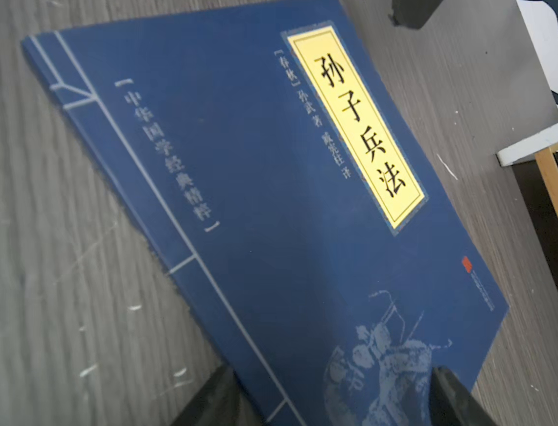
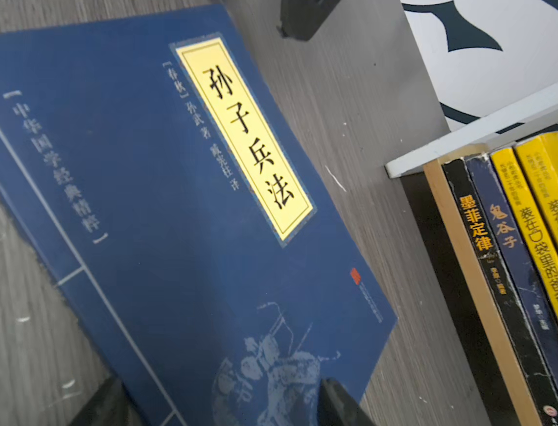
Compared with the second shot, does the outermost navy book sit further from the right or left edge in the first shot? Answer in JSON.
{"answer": "left"}
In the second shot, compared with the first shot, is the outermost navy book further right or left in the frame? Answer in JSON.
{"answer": "left"}
